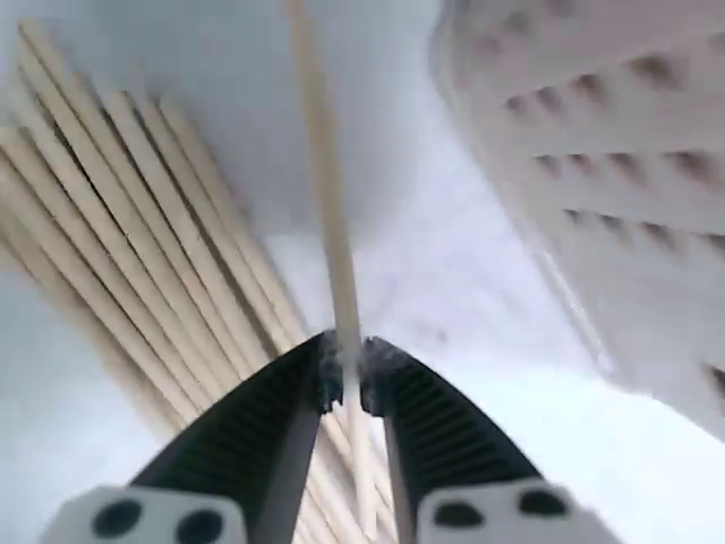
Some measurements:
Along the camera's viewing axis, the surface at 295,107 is 14.4cm out.
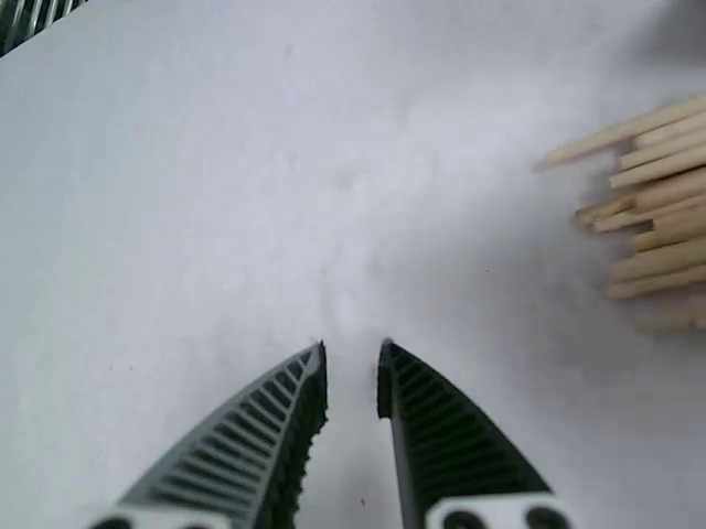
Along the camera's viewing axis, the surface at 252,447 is 9.5cm out.
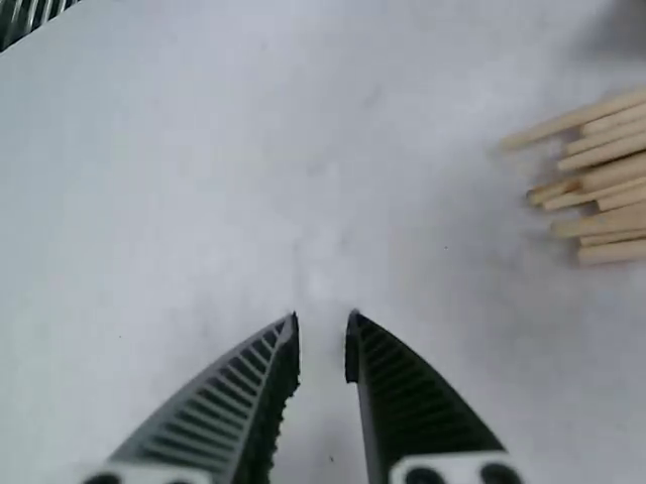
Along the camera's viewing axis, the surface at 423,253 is 16.3cm out.
